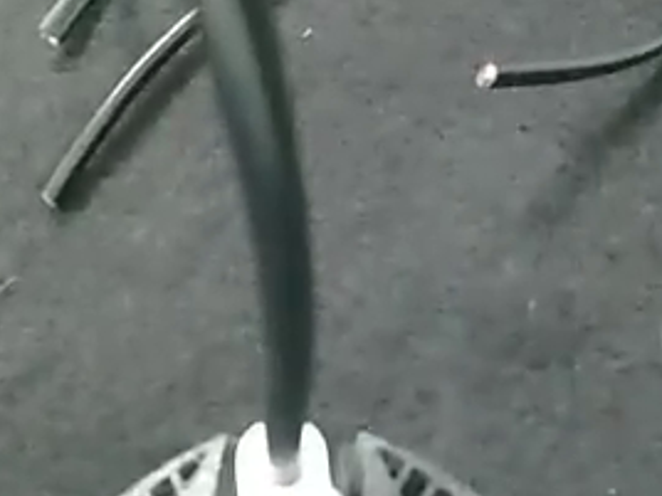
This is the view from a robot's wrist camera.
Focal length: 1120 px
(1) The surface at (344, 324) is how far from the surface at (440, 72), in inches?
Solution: Just about 2.1 in.
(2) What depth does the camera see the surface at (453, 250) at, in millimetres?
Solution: 181 mm, roughly.
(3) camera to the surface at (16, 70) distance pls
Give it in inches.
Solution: About 8.6 in from the camera.
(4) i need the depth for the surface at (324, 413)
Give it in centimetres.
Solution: 16.9 cm.
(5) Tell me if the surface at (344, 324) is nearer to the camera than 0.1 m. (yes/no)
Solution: no
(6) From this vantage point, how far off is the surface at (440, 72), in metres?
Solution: Roughly 0.201 m.
